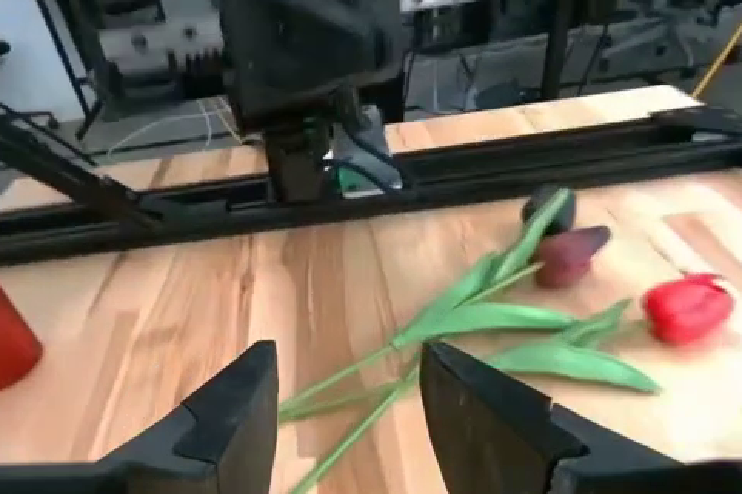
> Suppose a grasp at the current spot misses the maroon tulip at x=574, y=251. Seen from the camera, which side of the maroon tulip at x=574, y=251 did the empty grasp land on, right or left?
left
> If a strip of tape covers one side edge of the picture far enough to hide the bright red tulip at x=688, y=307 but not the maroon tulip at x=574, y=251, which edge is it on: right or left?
right
